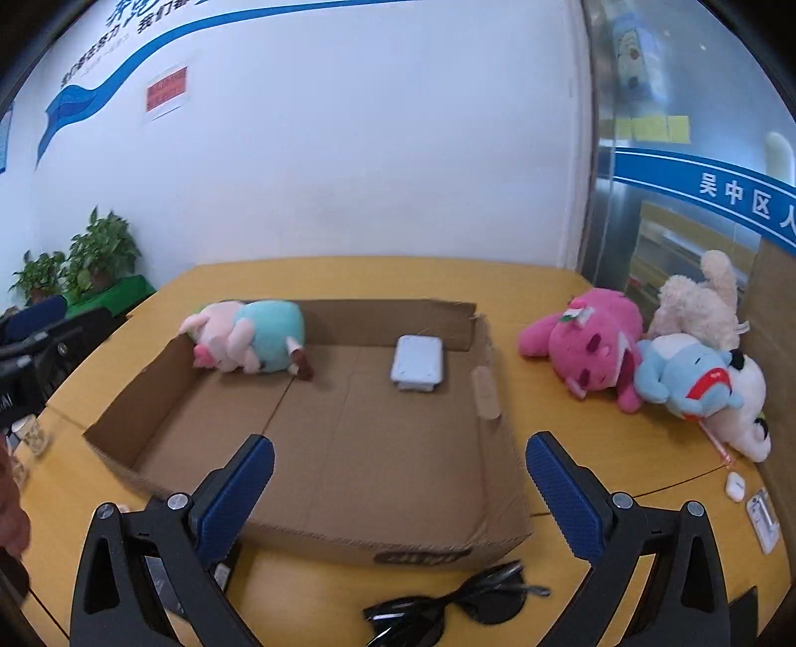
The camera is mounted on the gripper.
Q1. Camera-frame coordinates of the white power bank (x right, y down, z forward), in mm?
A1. (28, 14, 419)

